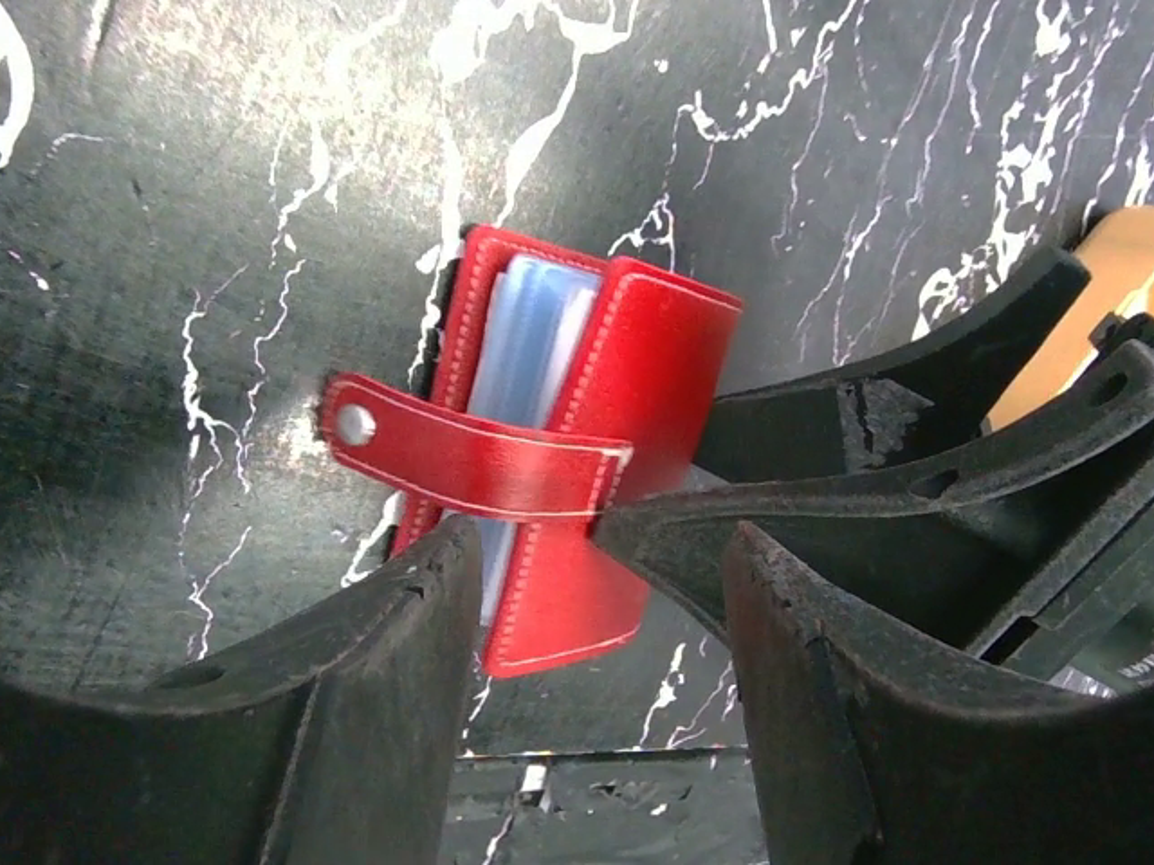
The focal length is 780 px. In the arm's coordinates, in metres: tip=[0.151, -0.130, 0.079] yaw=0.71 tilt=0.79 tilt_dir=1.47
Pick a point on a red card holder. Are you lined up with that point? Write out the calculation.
Red card holder: at (543, 476)
Where the gripper would land if lowered straight down: (515, 478)
Gap right in the picture: about 0.007 m
Gap up in the picture: about -0.001 m
Picture right, in the arm's axes = (cos(yaw), sin(yaw)) = (cos(0.71), sin(0.71)) = (0.758, 0.652)
Picture up, in the arm's axes = (-sin(yaw), cos(yaw)) = (-0.652, 0.758)
Move = gap right * picture right + gap up * picture up = 0.007 * (0.758, 0.652) + (-0.001) * (-0.652, 0.758) = (0.006, 0.004) m
New position = tip + move = (0.151, -0.130) + (0.006, 0.004) = (0.157, -0.126) m
Distance to move = sqrt(0.006^2 + 0.004^2) = 0.007 m
Lined up (within 0.02 m)? 0.007 < 0.02, so yes
